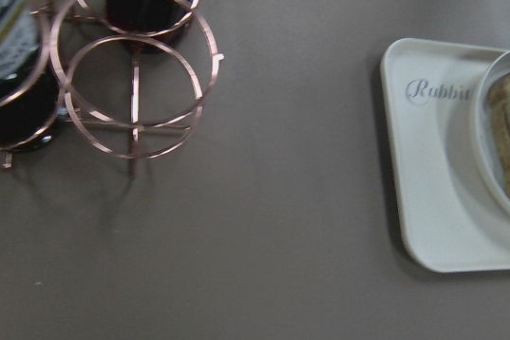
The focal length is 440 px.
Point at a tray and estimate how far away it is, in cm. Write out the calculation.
Location: (457, 230)
Endpoints: (445, 43), (474, 271)
Apparent span = √((474 − 445)² + (271 − 43)²) = 230 px
Physical span ≈ 21.9 cm
Distance from the camera = focal length × physical span / apparent span = 440 × 21.9 / 230 = 41.9 cm
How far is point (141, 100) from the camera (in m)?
0.349
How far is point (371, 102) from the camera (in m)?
0.405
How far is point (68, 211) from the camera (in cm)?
32.0
